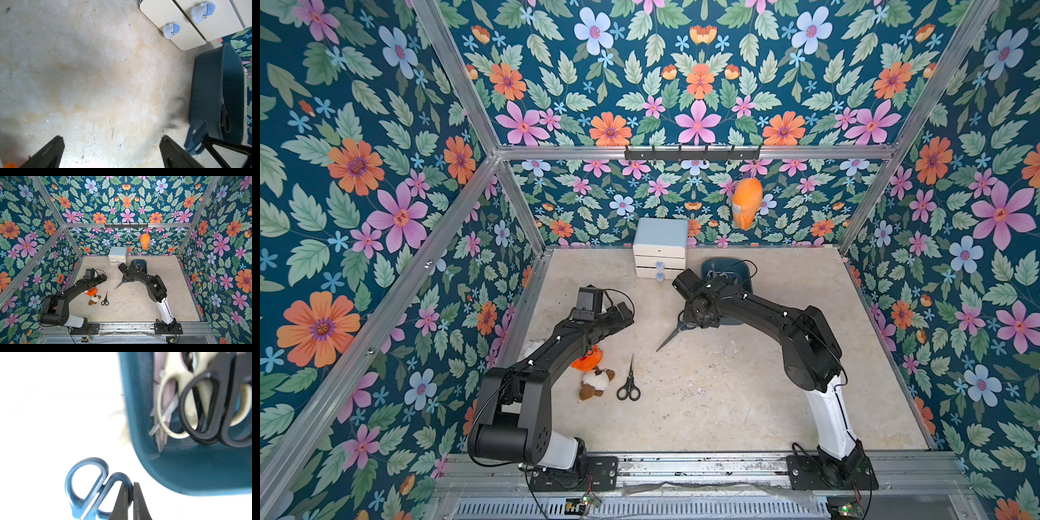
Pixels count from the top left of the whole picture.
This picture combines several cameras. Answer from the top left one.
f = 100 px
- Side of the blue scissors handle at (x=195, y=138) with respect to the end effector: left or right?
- right
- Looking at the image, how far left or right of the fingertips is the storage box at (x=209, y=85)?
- right by 228 mm
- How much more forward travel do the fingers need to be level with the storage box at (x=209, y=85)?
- 152 mm
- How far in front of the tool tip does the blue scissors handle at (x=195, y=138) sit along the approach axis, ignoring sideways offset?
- 63 mm
